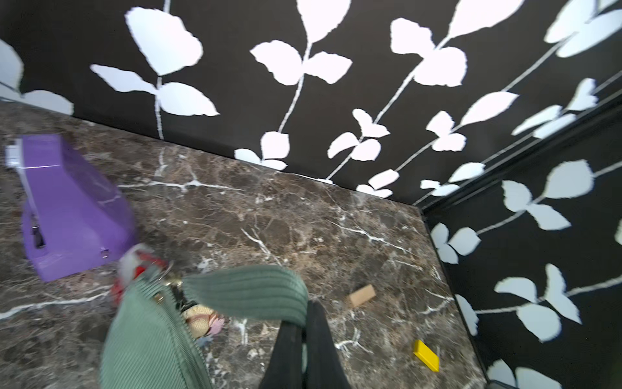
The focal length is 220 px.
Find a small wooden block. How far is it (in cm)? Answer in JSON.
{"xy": [366, 293], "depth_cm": 50.4}
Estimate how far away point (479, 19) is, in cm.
35.7
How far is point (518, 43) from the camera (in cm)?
39.0
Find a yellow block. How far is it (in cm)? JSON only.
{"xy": [422, 351], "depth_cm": 49.0}
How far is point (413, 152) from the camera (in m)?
0.598
